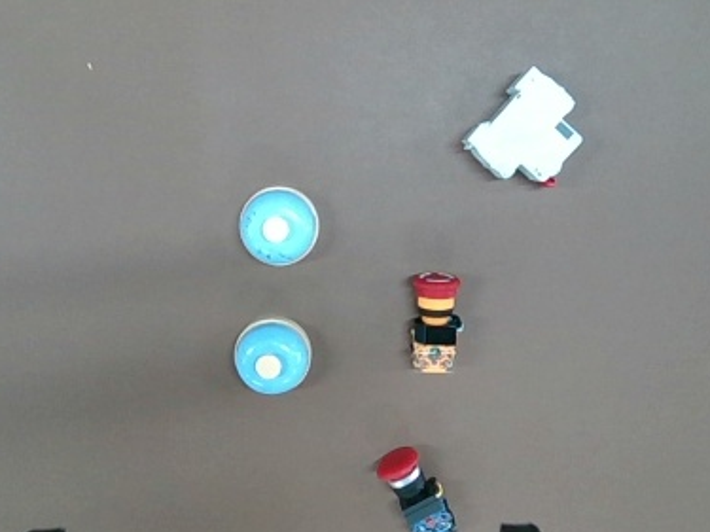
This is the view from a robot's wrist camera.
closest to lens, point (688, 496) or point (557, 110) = point (557, 110)
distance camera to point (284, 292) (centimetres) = 60.9
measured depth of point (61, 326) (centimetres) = 61.3
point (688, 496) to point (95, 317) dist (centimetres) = 53.1
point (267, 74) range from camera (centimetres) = 58.3
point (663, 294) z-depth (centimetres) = 60.9
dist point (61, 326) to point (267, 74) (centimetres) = 27.3
